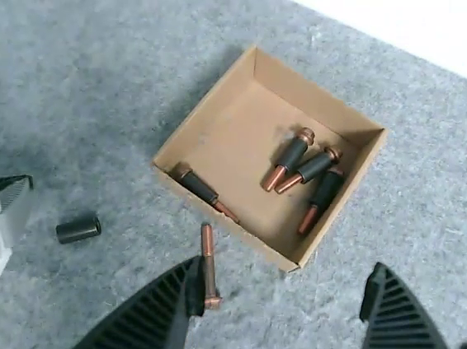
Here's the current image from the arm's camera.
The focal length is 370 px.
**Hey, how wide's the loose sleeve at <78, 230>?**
1.9cm

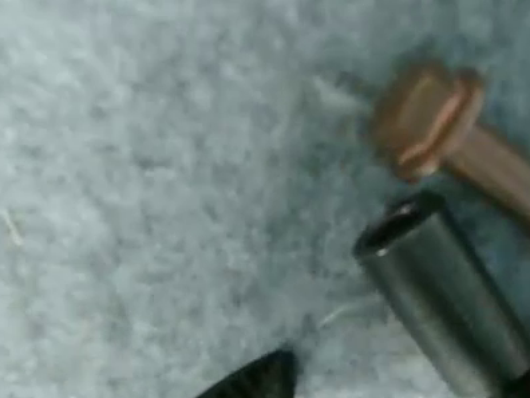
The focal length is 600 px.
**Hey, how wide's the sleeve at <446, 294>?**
1.8cm

